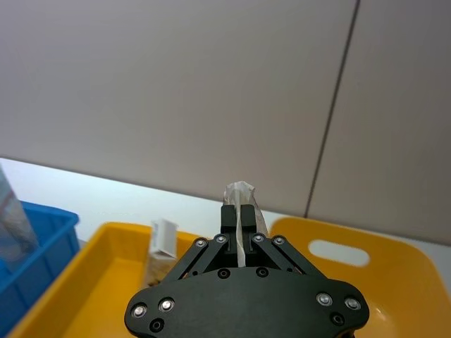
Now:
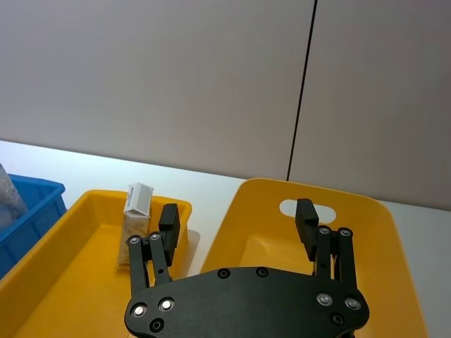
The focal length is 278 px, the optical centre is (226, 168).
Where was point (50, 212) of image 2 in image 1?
[63, 246]
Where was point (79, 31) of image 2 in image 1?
[103, 55]
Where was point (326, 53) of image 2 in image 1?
[359, 89]
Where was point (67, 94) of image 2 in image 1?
[83, 116]
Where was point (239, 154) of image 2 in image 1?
[259, 185]
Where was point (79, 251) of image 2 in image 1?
[93, 290]
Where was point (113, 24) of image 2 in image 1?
[139, 50]
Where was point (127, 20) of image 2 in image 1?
[153, 46]
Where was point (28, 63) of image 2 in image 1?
[45, 84]
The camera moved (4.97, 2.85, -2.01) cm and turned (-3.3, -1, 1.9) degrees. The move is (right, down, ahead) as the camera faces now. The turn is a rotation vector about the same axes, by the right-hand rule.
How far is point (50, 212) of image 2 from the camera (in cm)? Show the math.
Same point in image 1: (63, 246)
Lens distortion: small
With the camera's turn undone = (63, 246) rotated by (3.3, 1, -1.9) degrees = (74, 233)
Shift in x = 74 - 50 = 24 px
Pixels from centre = 74 - 226 = -152 px
Depth = (focal length * move right - pixels from centre * move ahead) / shift = (278 * 4.97 - (-152) * (-2.01)) / 24 = (1381.66 - 305.52) / 24 = 1076.14 / 24 = 44.8 cm
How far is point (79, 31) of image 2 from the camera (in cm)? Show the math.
Same point in image 1: (103, 55)
Lens distortion: small
With the camera's turn undone = (103, 55) rotated by (3.3, 1, -1.9) degrees = (102, 41)
Shift in x = 102 - 79 = 23 px
Pixels from centre = 102 - 226 = -124 px
Depth = (focal length * move right - pixels from centre * move ahead) / shift = (278 * 4.97 - (-124) * (-2.01)) / 23 = (1381.66 - 249.24) / 23 = 1132.42 / 23 = 49.2 cm
